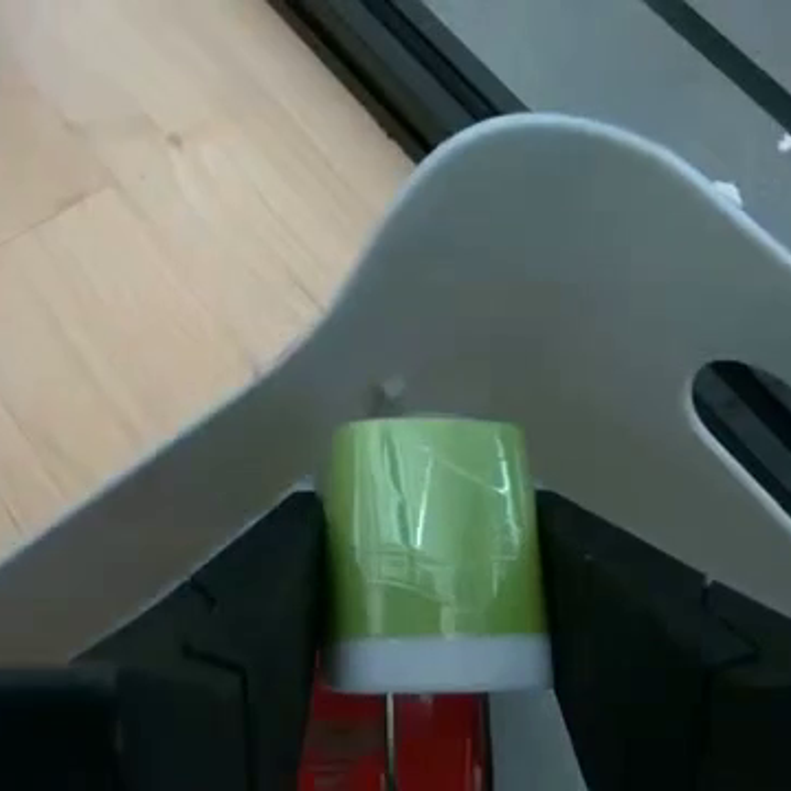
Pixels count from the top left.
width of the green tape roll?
2.7 cm
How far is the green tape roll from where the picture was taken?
9.0 cm
